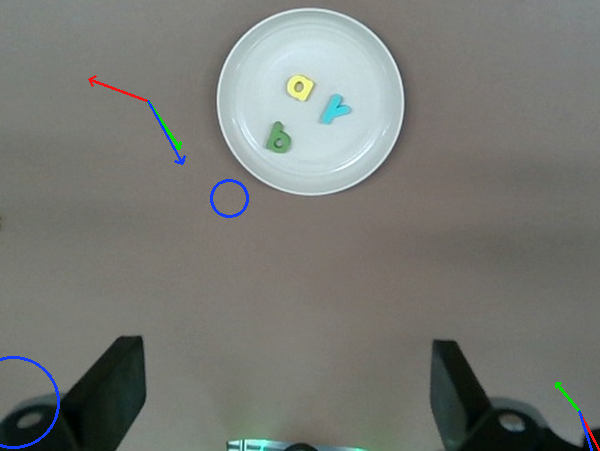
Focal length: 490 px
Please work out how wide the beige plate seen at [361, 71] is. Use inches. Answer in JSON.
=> {"estimate_in": 7.8}
